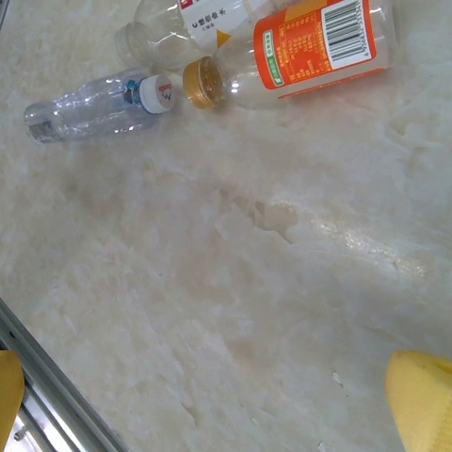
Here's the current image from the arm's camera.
Measure how far the orange label at <315, 38> is from the gripper's fingertips. Give it in m.

Roughly 0.222 m

left/right + up/down from the gripper axis to the white label at <345, 28>
Give it in m.

Right by 0.087 m, up by 0.086 m

What is the depth gap between the gripper fingertips and the white label at <345, 28>, along the approach direction only, in m?

Roughly 0.185 m

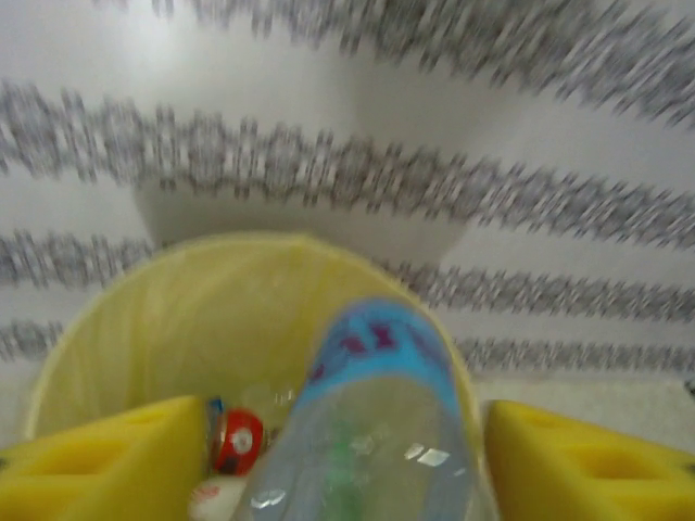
Measure how far the bin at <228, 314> is from the gripper's fingertips. Give it in m.

Roughly 0.312 m

